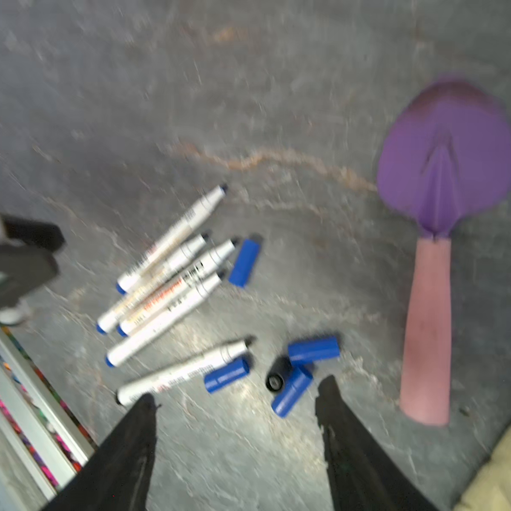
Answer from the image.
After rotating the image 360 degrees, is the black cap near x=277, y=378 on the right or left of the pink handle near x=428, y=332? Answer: Left.
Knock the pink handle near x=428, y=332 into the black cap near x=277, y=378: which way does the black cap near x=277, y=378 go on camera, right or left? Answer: Left.
